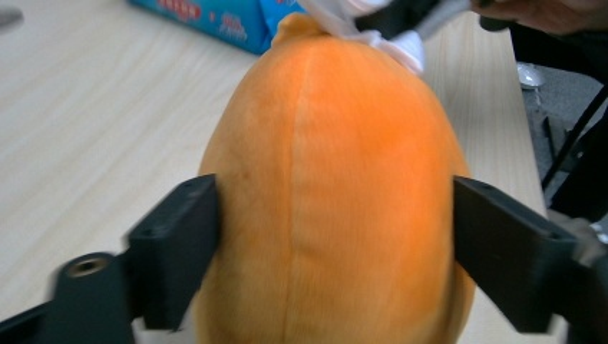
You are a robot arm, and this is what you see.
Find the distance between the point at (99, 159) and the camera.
213 millimetres.
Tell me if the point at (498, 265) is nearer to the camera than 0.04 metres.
No.
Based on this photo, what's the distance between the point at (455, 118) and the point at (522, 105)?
74 millimetres.
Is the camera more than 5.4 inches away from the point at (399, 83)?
No.
